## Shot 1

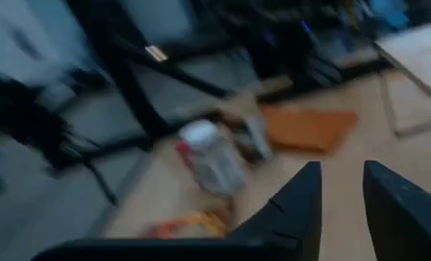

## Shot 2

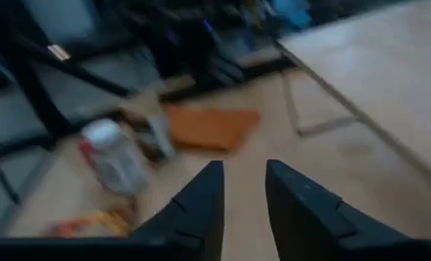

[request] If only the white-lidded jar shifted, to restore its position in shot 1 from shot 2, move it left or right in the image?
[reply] Right
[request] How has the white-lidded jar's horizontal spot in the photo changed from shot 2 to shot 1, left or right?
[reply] Right
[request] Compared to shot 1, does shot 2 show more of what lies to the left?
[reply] No
